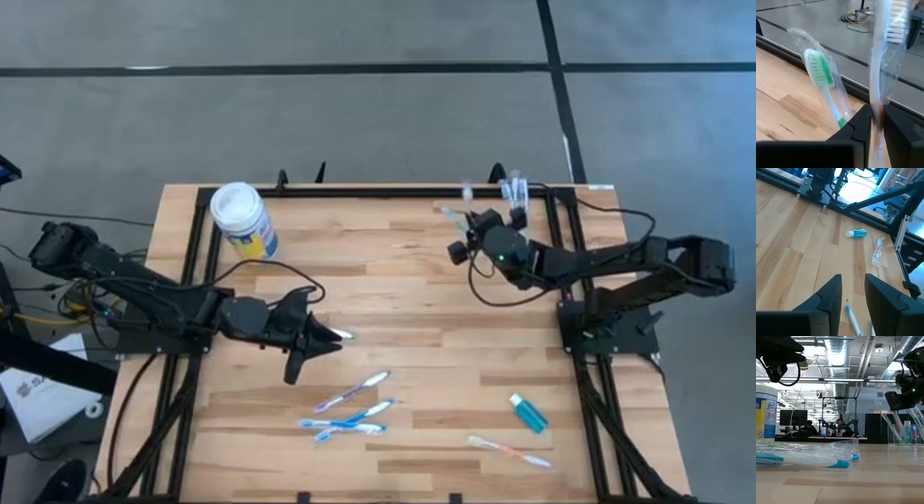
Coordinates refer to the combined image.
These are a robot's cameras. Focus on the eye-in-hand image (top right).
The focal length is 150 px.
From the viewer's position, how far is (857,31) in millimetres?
2865

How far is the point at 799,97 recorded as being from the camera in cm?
30.2

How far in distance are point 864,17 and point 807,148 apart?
12.419 feet

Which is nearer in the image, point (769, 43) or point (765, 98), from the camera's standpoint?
point (765, 98)

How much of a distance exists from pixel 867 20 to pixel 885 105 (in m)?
3.607

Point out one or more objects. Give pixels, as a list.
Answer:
- wrapped toothbrush (886,55)
- green-bristled brush (823,80)

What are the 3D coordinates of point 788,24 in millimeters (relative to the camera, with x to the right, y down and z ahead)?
(-865, -1018, 2748)

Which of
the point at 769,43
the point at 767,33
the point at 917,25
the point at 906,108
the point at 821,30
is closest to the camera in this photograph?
the point at 906,108

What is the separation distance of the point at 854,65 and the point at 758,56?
1.642 metres

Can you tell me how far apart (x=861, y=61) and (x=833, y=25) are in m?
1.265

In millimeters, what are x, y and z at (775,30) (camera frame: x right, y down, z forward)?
(-985, -842, 2536)

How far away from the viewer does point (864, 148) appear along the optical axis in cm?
5.6

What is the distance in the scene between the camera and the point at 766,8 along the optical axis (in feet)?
10.476

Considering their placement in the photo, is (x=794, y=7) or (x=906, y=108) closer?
(x=906, y=108)

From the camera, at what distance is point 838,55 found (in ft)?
6.985

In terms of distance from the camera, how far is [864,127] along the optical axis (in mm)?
70

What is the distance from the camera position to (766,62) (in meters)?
0.378

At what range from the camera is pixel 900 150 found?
2.58 inches
